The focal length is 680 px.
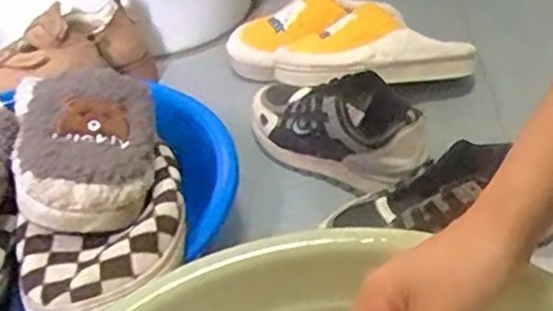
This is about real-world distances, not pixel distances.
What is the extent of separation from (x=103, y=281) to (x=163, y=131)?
0.604ft

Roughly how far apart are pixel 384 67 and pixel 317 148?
137 mm

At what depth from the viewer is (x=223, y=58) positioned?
101.5cm

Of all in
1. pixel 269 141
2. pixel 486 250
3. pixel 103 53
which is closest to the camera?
pixel 486 250

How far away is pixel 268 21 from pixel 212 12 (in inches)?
5.60

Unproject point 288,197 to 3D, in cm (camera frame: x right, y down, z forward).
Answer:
(1.4, 4.5, 74.1)

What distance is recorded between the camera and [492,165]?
24.68 inches

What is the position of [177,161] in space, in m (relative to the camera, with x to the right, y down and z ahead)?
(-0.087, 0.005, 0.612)

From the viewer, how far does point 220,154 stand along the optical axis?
651 millimetres

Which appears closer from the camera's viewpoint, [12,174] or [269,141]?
[12,174]

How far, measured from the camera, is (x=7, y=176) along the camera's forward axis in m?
0.549

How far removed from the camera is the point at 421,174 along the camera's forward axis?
0.626 m

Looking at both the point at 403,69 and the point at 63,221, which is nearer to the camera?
the point at 63,221

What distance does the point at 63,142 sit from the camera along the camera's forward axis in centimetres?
53.5

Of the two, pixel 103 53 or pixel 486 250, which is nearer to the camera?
pixel 486 250

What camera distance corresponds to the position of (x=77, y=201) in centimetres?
50.4

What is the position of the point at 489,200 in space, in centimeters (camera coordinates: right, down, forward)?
(11.6, 2.4, 35.8)

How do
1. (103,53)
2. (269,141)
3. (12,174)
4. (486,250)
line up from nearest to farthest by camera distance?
(486,250) < (12,174) < (269,141) < (103,53)

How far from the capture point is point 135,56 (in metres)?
0.882

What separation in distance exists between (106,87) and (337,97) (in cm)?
23.9

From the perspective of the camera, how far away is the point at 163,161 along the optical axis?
599 millimetres

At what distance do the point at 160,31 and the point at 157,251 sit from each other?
48.0 centimetres

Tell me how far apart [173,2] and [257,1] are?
18.0cm
